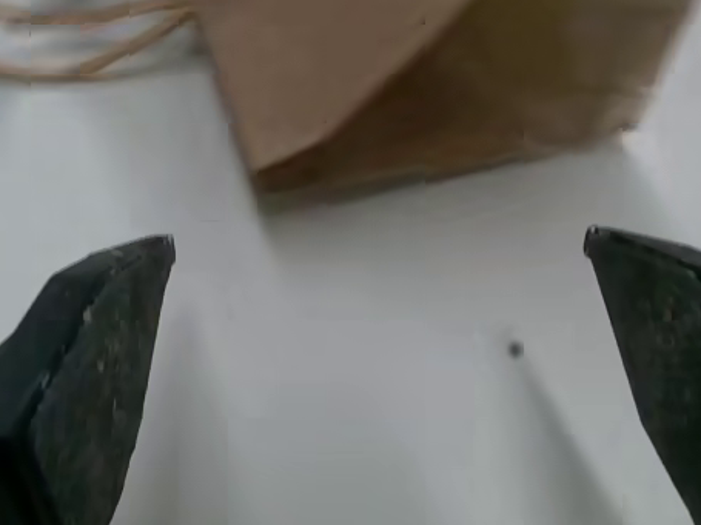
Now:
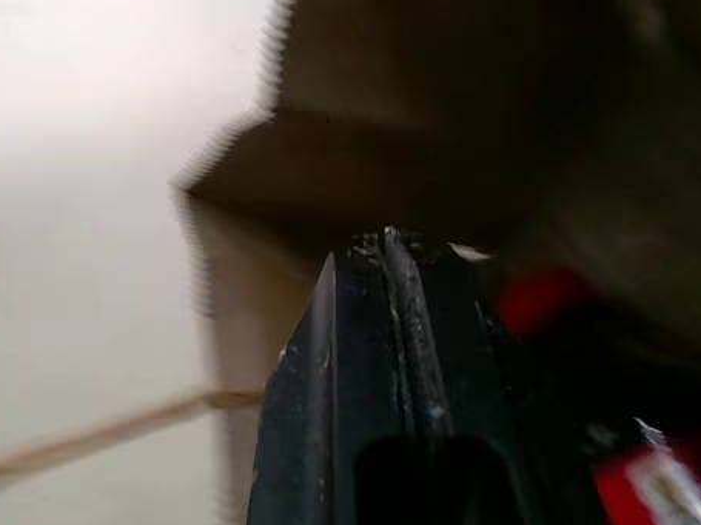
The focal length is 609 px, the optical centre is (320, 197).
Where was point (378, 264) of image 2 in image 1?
on the gripper
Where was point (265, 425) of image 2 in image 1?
on the gripper
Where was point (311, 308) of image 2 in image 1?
on the gripper
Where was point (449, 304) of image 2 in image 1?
on the gripper
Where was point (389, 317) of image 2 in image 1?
on the gripper
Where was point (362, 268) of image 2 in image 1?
on the gripper
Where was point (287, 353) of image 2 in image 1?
on the gripper
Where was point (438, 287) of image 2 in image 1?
on the gripper
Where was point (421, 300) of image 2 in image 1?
on the gripper
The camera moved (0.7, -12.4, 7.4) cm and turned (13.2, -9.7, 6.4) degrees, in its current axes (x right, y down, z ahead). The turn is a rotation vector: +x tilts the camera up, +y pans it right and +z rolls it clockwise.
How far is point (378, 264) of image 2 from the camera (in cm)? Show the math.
Match in image 1: it moves with the camera, so can't triangulate
Depth by eye ~ 8.0 cm
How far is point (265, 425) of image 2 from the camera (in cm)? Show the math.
Match in image 1: it moves with the camera, so can't triangulate
Depth by eye ~ 6.3 cm
